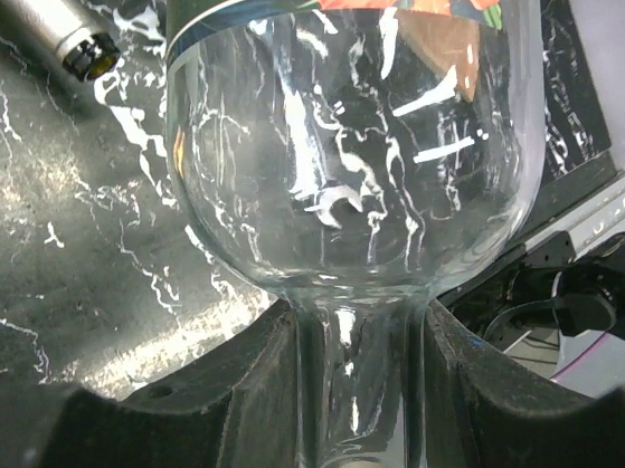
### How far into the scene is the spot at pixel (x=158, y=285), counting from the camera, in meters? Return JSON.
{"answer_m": 0.328}

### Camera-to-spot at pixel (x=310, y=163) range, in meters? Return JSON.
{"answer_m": 0.090}

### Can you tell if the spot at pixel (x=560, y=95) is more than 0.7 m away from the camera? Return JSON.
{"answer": false}

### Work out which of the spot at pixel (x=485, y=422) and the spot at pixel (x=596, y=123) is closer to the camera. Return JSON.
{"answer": "spot at pixel (x=485, y=422)"}

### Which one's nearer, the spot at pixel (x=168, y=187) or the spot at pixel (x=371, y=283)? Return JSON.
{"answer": "spot at pixel (x=371, y=283)"}

